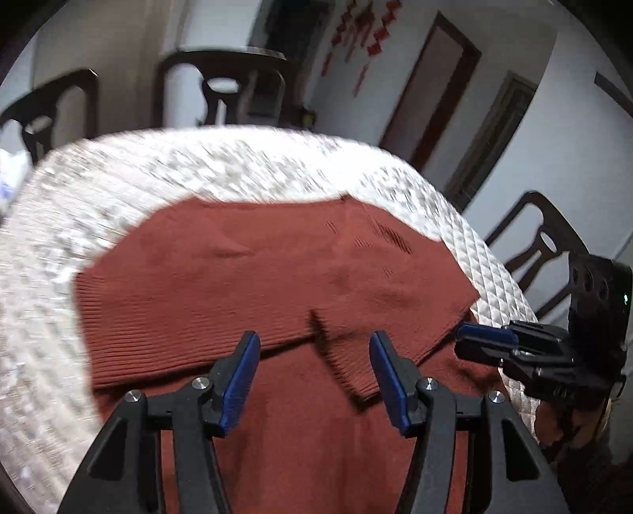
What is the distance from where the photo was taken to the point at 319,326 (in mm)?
176

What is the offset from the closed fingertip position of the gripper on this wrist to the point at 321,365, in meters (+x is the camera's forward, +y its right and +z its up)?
(0.026, 0.006, -0.029)

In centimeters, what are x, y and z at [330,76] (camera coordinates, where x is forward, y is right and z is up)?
(231.2, 21.3, 241.9)

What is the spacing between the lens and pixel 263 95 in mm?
2628

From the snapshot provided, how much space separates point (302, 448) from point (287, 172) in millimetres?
323

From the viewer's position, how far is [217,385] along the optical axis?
2.95 inches

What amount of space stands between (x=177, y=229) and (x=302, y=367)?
155 millimetres

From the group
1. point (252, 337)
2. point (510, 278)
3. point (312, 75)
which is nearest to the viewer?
point (252, 337)

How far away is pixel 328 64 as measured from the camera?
2.258 metres

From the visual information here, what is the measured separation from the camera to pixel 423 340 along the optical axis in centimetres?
19.3

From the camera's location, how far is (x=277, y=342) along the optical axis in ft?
0.519

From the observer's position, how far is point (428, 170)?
261.1 centimetres

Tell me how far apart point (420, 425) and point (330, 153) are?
18.10 inches

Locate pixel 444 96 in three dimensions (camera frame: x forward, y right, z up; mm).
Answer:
(1997, 1554, 2064)

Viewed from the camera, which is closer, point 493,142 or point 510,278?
point 510,278

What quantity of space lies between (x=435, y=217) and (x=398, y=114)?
7.354 feet

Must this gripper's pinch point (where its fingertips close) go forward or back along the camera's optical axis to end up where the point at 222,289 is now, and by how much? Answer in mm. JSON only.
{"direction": "forward", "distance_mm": 39}

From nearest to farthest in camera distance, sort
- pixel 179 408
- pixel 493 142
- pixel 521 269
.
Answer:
pixel 179 408 → pixel 521 269 → pixel 493 142

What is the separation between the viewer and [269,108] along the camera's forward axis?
2.796 metres

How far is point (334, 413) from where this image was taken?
0.136 m

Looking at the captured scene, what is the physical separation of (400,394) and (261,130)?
0.490 metres

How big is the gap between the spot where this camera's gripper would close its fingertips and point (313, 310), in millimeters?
54

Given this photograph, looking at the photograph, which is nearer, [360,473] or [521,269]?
[360,473]

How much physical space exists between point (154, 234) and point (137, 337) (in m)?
0.093

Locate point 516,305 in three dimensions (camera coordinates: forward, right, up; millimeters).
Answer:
(304, 348, -58)

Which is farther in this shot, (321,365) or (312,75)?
(312,75)

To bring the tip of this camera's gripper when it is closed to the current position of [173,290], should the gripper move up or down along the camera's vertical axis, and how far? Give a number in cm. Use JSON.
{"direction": "up", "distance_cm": 2.1}
